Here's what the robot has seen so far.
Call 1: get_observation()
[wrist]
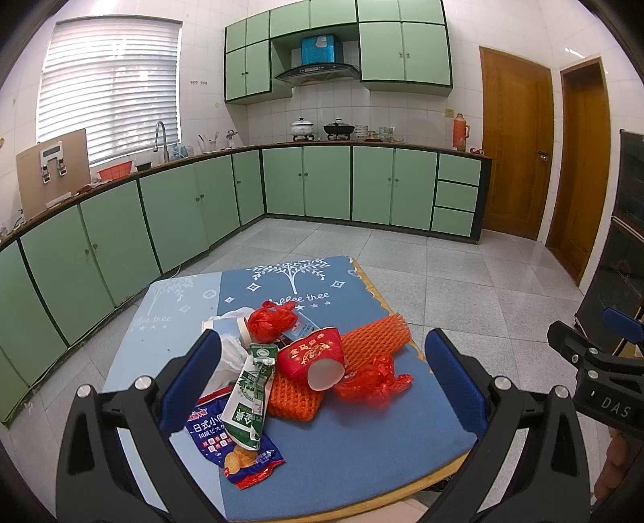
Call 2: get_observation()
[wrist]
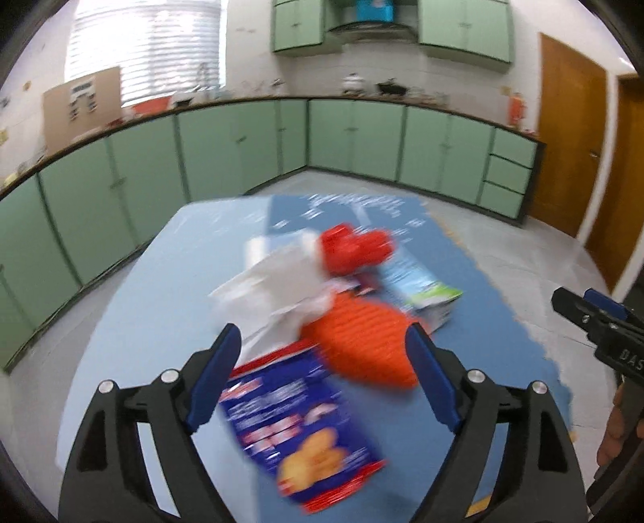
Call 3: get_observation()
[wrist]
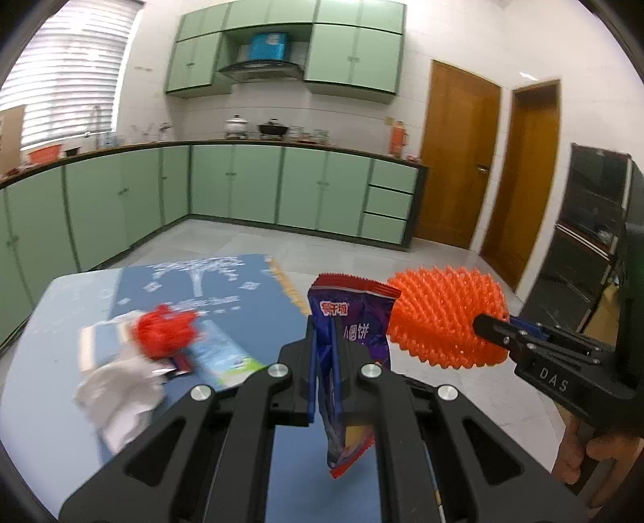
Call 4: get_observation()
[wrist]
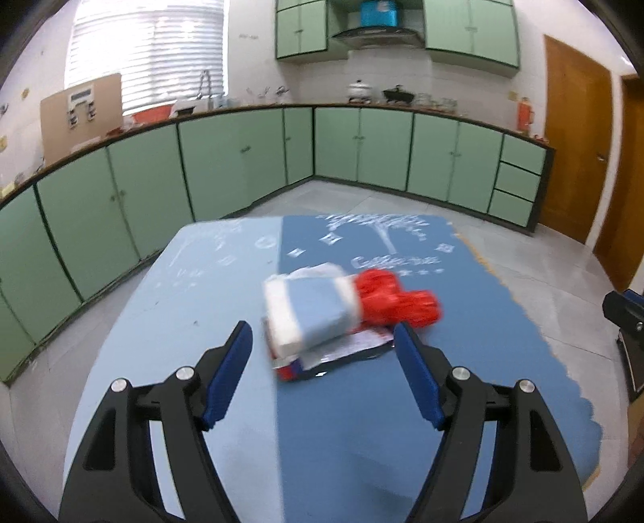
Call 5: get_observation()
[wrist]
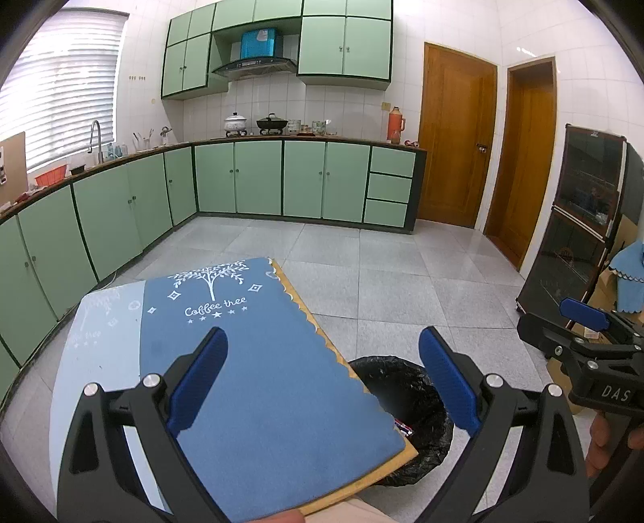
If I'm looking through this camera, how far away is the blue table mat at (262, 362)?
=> about 0.36 m
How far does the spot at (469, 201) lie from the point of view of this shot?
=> about 2.40 m
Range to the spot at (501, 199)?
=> about 2.14 m
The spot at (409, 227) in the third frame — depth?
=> about 2.01 m
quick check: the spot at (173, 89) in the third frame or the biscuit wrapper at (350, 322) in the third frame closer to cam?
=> the biscuit wrapper at (350, 322) in the third frame
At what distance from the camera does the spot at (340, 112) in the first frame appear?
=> about 2.27 m
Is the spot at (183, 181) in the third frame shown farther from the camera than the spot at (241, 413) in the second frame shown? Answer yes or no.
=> yes
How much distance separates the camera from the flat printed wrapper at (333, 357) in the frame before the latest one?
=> about 0.20 m
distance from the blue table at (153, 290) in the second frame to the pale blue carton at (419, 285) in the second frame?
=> about 0.34 m
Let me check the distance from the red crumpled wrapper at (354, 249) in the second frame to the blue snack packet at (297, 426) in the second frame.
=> about 0.18 m
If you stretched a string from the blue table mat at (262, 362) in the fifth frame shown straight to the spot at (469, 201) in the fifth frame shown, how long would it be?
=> about 2.83 m
